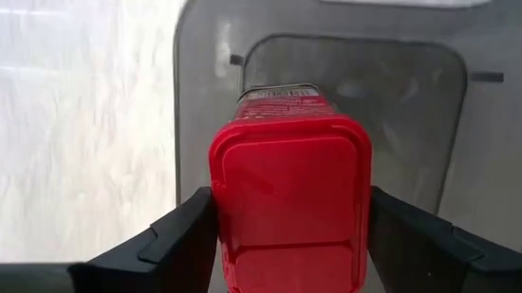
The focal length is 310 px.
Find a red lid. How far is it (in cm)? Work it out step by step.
Location: (290, 162)
Endpoints: (219, 214), (368, 205)
Apparent span = sqrt((368 - 219)^2 + (214 - 205)^2) = 149 px
Physical span ≈ 4.5 cm
Depth = focal length * physical span / apparent span = 310 * 4.5 / 149 = 9.4 cm
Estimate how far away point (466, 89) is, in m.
0.162
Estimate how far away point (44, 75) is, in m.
0.177
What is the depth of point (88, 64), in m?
0.173
